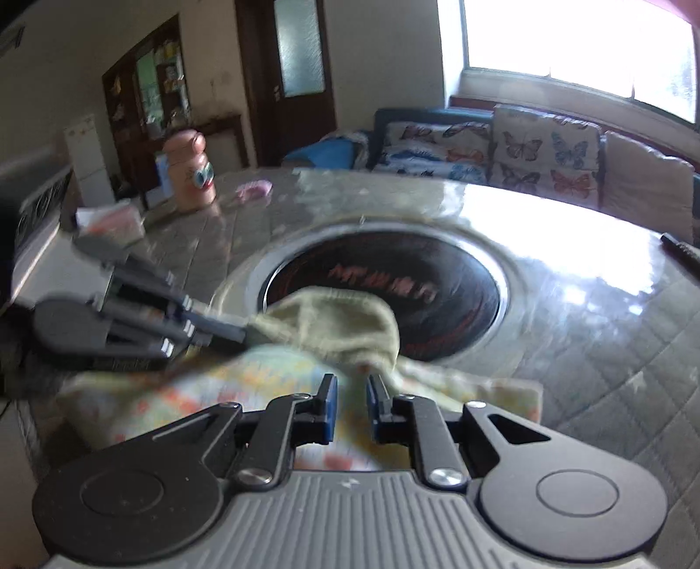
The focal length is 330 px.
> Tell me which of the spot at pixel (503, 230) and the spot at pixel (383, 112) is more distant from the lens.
spot at pixel (383, 112)
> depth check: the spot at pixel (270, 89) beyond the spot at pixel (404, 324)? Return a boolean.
True
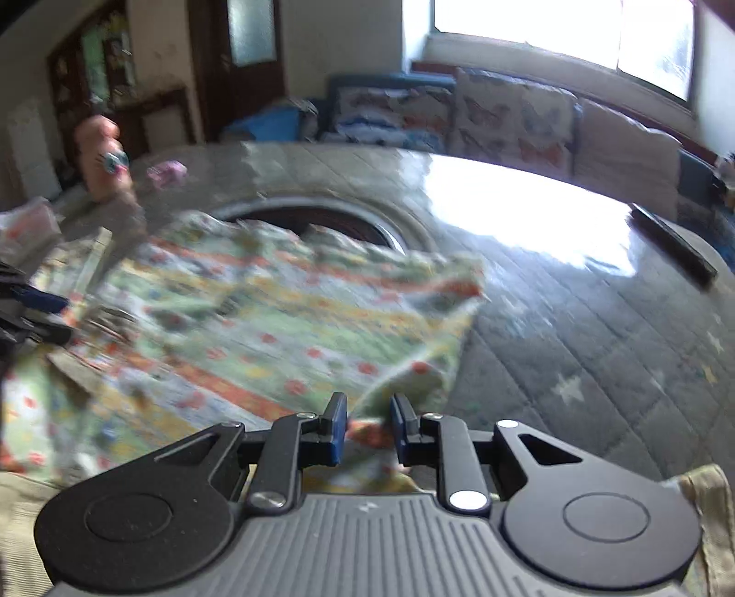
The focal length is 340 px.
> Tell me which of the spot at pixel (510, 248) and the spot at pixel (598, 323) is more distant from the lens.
spot at pixel (510, 248)
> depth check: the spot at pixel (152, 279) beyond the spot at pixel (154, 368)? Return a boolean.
True
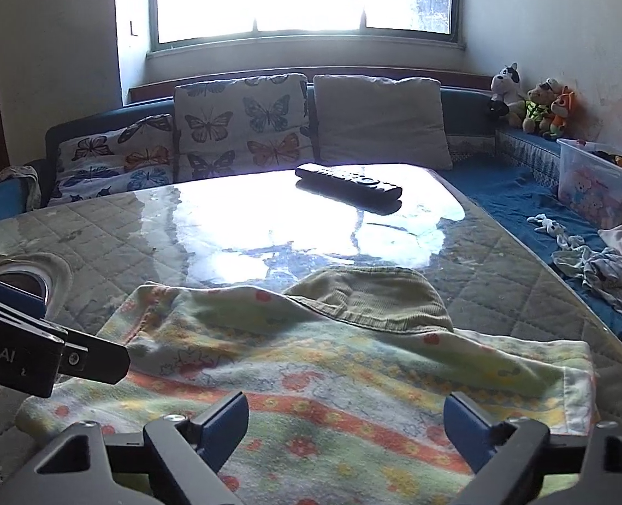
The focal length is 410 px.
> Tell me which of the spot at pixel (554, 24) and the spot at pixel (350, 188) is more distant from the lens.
spot at pixel (554, 24)
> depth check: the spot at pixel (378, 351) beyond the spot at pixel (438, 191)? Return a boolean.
False
